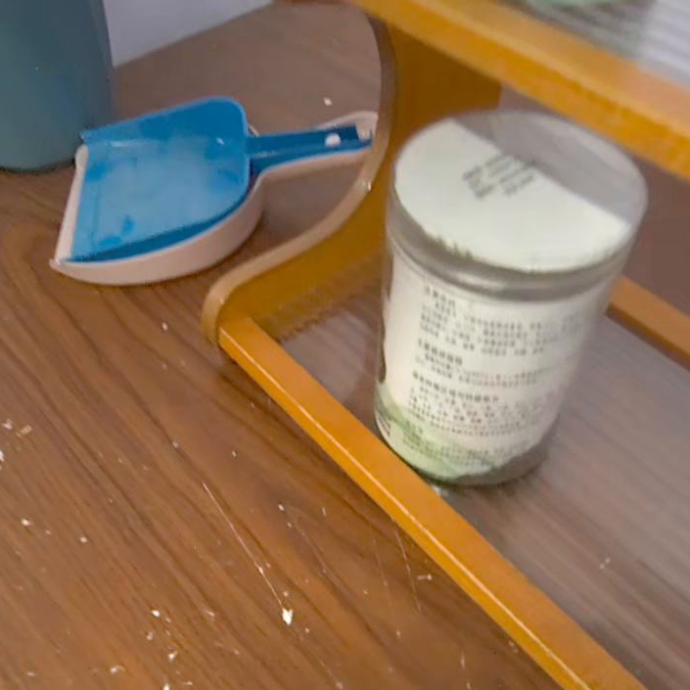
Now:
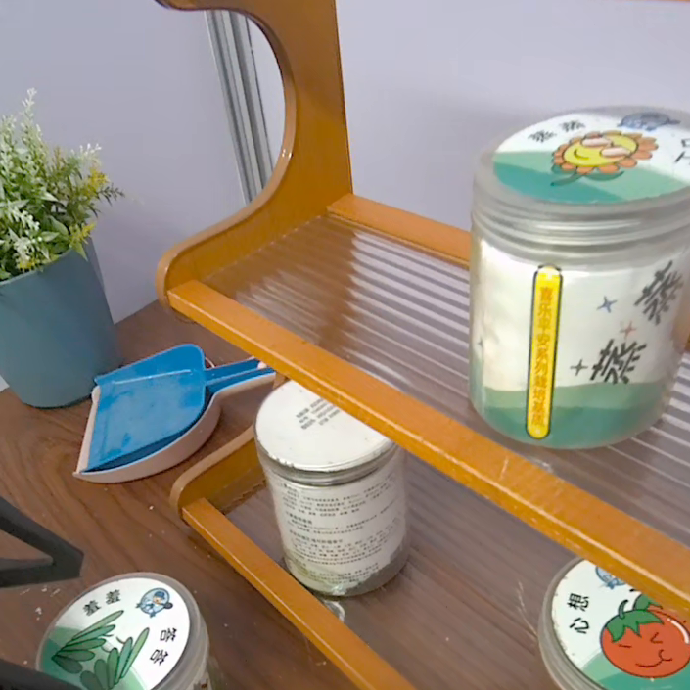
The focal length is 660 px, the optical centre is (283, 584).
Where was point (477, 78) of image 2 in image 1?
out of view
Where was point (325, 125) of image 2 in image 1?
out of view
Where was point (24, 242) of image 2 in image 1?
out of view
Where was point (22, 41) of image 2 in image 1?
out of view
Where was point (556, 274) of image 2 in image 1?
out of view
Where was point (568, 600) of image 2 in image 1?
out of view
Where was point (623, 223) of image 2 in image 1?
out of view
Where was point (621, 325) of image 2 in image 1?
out of view
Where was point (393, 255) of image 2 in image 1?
out of view
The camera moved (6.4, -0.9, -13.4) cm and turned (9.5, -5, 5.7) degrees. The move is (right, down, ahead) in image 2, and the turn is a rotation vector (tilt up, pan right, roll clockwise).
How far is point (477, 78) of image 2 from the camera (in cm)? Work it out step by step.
Match in image 1: out of view, so can't triangulate
Estimated depth: about 54.2 cm
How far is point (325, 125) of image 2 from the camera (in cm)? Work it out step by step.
Match in image 1: out of view, so can't triangulate
Estimated depth: about 38.7 cm
